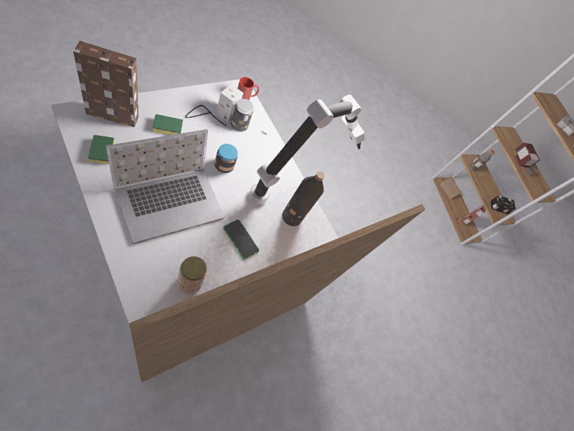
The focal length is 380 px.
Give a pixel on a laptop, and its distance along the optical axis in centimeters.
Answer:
(163,184), 141.8 centimeters

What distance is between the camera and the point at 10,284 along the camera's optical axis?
165.3 cm

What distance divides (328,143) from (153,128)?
141.4 centimetres

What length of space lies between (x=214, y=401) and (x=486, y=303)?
1780mm

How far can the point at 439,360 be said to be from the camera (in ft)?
6.97

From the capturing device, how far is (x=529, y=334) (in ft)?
7.90

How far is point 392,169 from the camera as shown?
272.9 centimetres

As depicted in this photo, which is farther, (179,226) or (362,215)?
(362,215)

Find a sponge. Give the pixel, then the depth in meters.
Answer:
[100, 149], 1.394 meters

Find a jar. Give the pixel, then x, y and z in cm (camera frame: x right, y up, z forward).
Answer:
(191, 274), at (-29.2, -18.2, 115.6)

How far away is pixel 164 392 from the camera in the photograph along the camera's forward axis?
64.66 inches

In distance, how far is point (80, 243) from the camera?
5.986 ft

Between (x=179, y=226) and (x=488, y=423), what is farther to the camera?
(x=488, y=423)

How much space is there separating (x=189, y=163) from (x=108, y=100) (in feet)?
1.22

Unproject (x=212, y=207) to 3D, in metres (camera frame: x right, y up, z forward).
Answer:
(-0.286, 0.029, 1.437)

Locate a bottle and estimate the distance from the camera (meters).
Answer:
(303,199), 1.353 meters

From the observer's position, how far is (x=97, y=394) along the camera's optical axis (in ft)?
5.14

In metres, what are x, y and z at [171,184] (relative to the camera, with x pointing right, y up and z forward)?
(-0.437, 0.116, 1.430)

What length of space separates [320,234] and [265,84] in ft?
5.24

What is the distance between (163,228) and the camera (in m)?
1.34

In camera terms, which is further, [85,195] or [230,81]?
[230,81]
